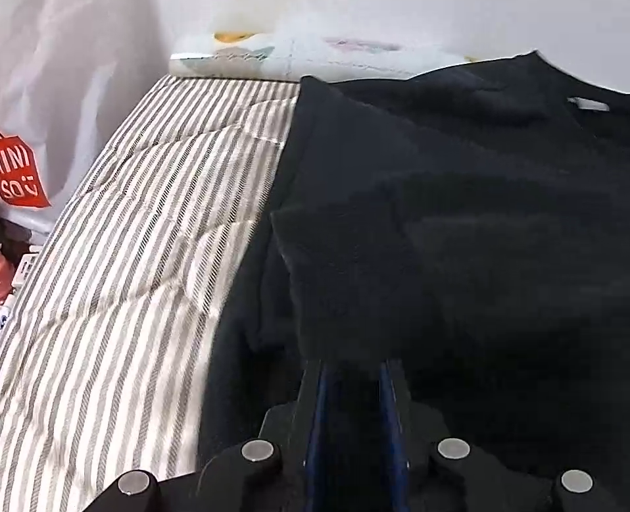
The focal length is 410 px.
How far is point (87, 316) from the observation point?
0.584ft

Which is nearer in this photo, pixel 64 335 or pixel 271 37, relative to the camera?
pixel 64 335

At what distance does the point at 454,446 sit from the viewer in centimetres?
7.4

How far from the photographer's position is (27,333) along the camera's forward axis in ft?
0.551

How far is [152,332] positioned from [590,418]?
0.652 ft

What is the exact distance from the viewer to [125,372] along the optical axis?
160 mm

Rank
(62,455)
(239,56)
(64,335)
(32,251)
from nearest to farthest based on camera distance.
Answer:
(62,455), (64,335), (239,56), (32,251)

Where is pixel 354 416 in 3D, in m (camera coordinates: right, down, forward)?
(0.013, 0.055, 0.130)

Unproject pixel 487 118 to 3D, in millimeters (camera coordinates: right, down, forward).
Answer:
(137, -112, 293)

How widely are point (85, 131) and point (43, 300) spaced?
0.711 ft

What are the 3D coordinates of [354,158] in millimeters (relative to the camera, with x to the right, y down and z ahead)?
(22, -56, 229)

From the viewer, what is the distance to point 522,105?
29.6 centimetres

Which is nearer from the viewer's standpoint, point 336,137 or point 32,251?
point 336,137

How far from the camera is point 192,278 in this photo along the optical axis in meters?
0.197

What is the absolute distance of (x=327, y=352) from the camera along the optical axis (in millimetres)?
143

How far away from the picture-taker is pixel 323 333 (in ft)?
0.483

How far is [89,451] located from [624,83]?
564mm

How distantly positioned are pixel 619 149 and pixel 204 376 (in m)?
0.402

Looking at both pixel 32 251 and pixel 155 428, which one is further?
pixel 32 251

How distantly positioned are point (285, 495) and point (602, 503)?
61mm

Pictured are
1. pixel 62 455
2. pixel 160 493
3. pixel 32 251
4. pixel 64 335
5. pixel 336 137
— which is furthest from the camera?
pixel 32 251

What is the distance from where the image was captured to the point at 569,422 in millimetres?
133

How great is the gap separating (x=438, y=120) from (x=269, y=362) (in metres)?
0.223
